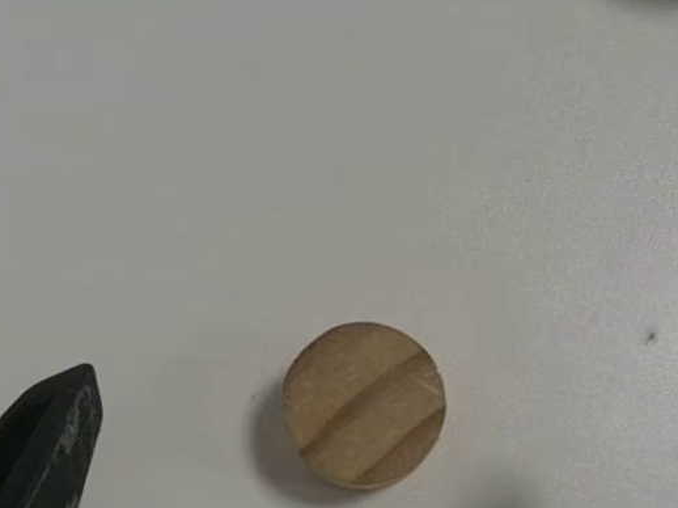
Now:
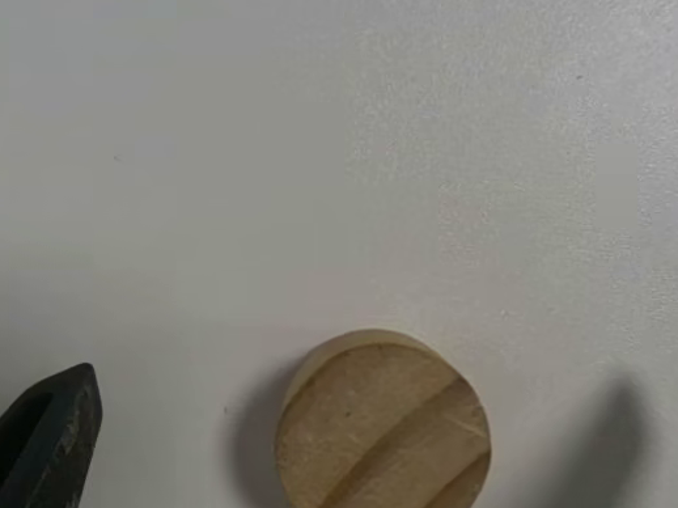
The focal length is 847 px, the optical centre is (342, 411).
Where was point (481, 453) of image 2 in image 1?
[437, 409]
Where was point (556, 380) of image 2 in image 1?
[511, 394]
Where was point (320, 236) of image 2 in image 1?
[335, 277]
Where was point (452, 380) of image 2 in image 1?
[418, 351]
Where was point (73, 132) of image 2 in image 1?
[170, 199]
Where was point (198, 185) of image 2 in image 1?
[251, 237]
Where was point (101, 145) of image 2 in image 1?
[188, 208]
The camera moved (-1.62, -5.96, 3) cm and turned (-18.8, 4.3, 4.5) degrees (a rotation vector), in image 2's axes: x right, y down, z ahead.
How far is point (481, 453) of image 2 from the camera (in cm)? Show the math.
In image 1: (437, 409)
Lens distortion: small
Without the rotation = (437, 409) rotated by (18.8, -4.3, -4.5) degrees = (364, 116)
Shift in y = 116 - 453 = -337 px
Pixels from centre = 116 - 411 = -295 px
Depth = (focal length × move down - pixels from centre × move ahead) / shift = (847 × (-5.96) - (-295) × 3) / (-337) = (-5048.12 - (-885)) / (-337) = -4163.12 / (-337) = 12.4 cm
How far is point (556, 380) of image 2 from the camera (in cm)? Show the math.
In image 1: (511, 394)
Lens distortion: small
Without the rotation = (511, 394) rotated by (18.8, -4.3, -4.5) degrees = (441, 94)
Shift in y = 94 - 380 = -286 px
Pixels from centre = 94 - 411 = -317 px
Depth = (focal length × move down - pixels from centre × move ahead) / shift = (847 × (-5.96) - (-317) × 3) / (-286) = (-5048.12 - (-951)) / (-286) = -4097.12 / (-286) = 14.3 cm
